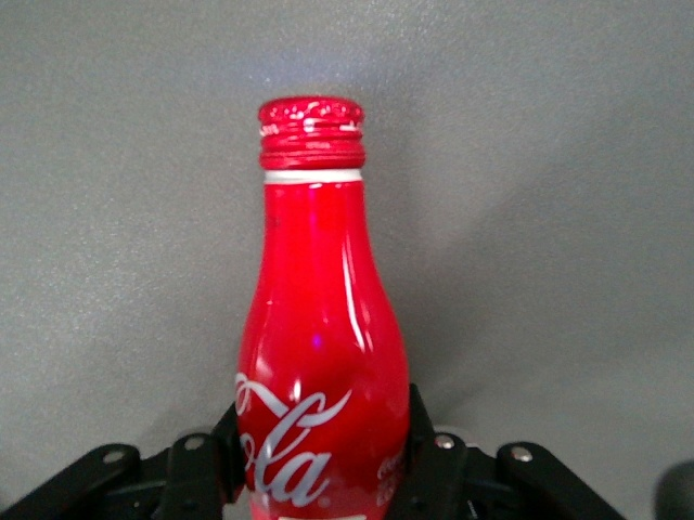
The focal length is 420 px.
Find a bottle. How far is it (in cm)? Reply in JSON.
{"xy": [323, 385], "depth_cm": 10.4}
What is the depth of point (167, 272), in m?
0.14
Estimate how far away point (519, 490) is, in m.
0.09
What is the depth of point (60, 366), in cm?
14.5
